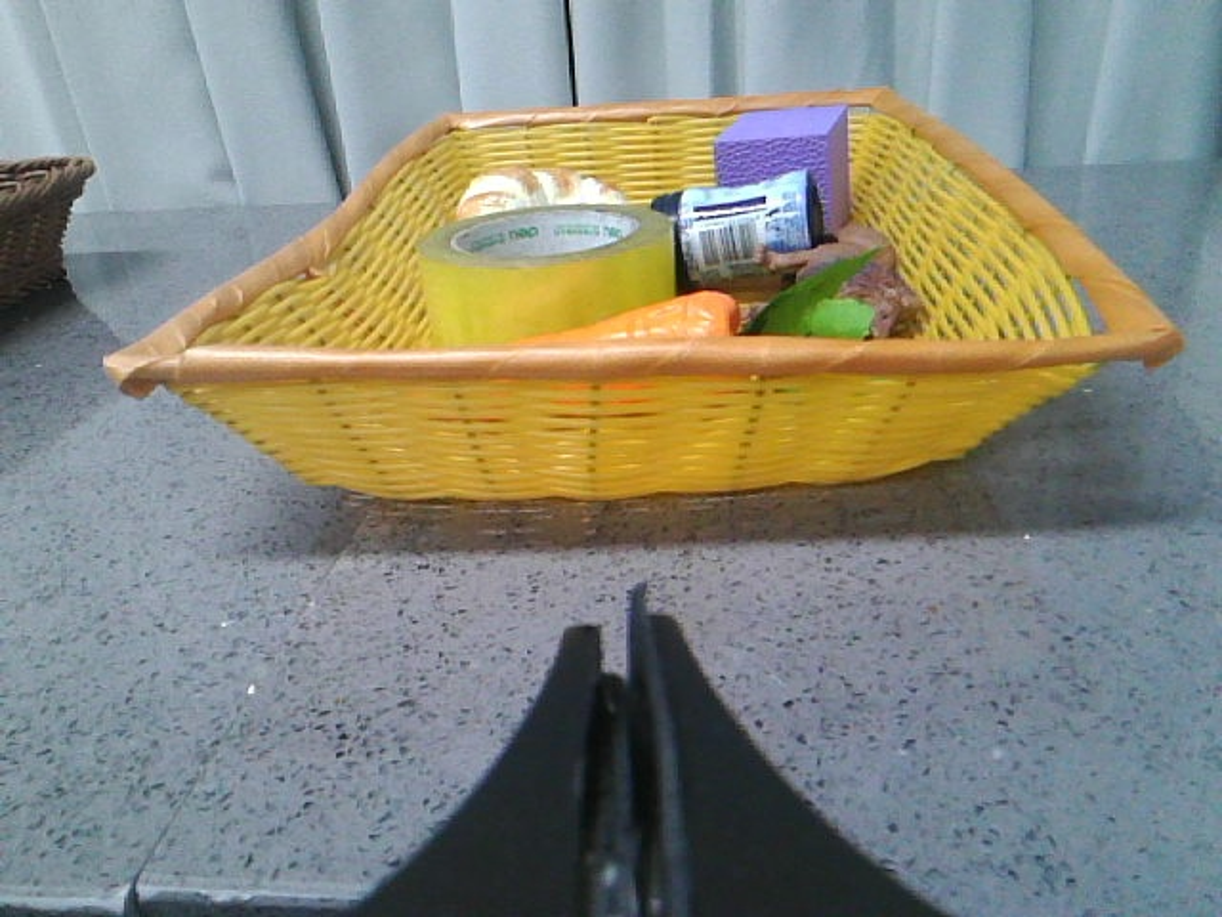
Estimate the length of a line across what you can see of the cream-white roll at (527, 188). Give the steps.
Actual size ~ 7.7 cm
Opposite edges: (463, 195), (600, 182)
Apparent size = sqrt((600 - 463)**2 + (195 - 182)**2) = 138 px
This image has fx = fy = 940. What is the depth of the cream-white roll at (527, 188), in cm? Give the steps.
Depth = focal length * actual size / apparent size = 940 * 7.7 / 138 = 52.4 cm
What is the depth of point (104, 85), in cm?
74.1
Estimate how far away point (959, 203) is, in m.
0.399
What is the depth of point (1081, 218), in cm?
57.0
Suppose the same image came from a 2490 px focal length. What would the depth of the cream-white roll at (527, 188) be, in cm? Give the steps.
Depth = focal length * actual size / apparent size = 2490 * 7.7 / 138 = 138.9 cm
